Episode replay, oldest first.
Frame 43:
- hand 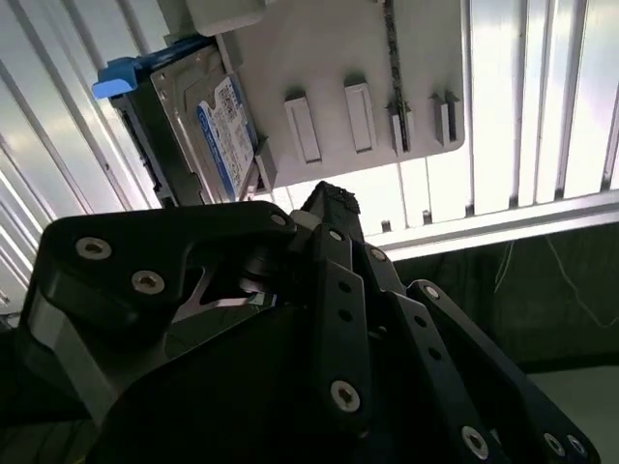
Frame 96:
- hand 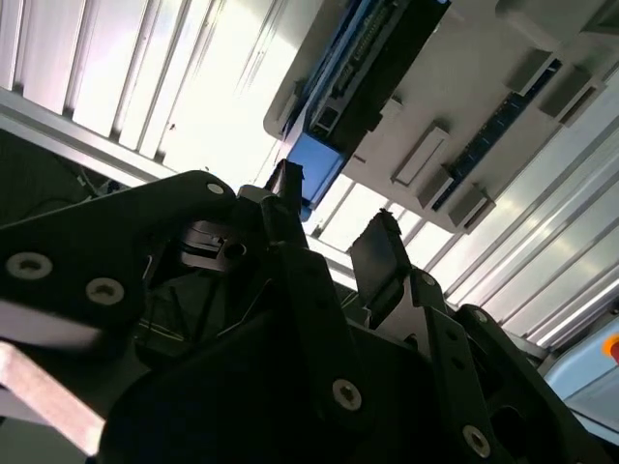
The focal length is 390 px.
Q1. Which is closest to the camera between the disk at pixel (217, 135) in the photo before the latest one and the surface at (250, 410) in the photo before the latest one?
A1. surface at (250, 410) in the photo before the latest one

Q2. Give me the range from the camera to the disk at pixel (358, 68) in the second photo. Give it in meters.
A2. 0.151

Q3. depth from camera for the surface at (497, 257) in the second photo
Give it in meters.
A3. 0.383

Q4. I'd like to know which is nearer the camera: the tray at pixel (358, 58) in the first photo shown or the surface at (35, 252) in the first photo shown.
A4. tray at pixel (358, 58) in the first photo shown

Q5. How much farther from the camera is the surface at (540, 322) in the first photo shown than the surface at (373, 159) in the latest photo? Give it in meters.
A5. 1.211

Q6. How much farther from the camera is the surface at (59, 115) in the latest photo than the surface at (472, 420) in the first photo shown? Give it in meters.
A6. 0.248

